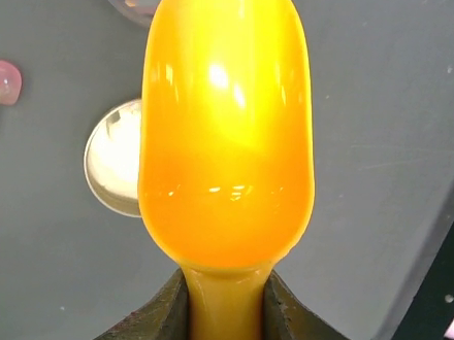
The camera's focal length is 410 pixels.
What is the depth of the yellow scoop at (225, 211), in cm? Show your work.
Real span ~ 5.1 cm
Opposite edges: (140, 211), (312, 211)
Span in the image = 312 - 140 = 172 px
Distance from the camera = focal length * real span / span in the image = 410 * 5.1 / 172 = 12.2 cm
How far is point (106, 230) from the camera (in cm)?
29.0
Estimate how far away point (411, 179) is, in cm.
39.9
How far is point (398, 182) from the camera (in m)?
0.393
